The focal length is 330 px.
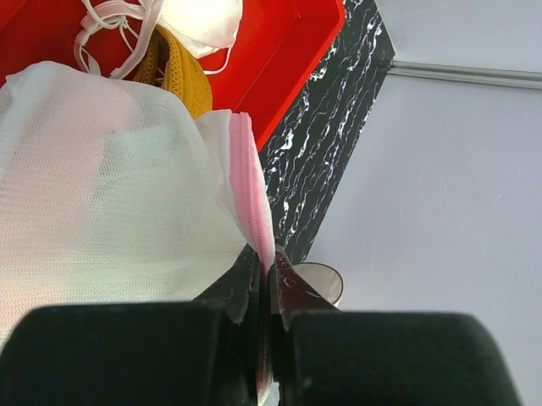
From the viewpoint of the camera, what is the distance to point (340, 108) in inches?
28.69

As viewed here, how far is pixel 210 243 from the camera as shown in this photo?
0.605 feet

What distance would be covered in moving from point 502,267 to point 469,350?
0.787m

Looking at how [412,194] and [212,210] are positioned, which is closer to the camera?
[212,210]

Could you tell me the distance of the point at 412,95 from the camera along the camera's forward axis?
0.843 meters

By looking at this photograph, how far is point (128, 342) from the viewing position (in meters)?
0.031

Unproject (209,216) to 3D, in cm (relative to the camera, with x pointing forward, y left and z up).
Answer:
(18.7, 3.5, -0.6)

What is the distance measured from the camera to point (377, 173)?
848 millimetres

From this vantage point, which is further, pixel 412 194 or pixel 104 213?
pixel 412 194

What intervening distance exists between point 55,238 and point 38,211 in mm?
16

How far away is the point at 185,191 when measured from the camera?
18.9 cm

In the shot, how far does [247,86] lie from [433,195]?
0.516m

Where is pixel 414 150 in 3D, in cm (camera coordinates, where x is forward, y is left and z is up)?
(81.2, -35.2, 13.9)

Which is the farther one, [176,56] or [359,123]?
[359,123]

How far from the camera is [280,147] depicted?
0.619 metres

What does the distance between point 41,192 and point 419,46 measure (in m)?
0.856

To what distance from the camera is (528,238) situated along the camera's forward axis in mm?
655

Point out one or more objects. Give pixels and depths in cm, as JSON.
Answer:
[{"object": "laundry bag", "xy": [109, 195], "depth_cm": 17.8}]
